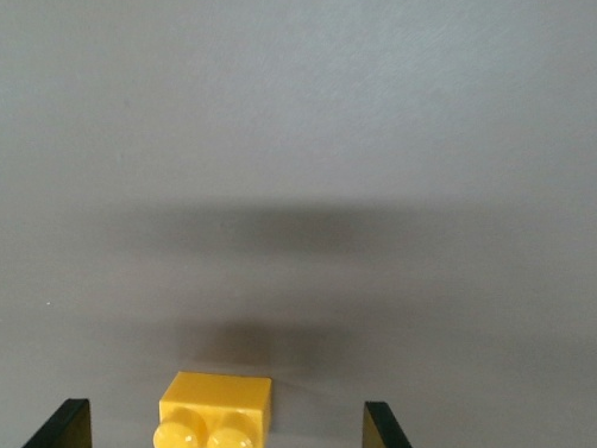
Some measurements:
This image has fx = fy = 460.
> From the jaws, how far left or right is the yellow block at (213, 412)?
0.016 meters left
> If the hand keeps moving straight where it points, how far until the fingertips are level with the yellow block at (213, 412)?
0.098 meters
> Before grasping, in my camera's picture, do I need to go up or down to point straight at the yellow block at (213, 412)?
down
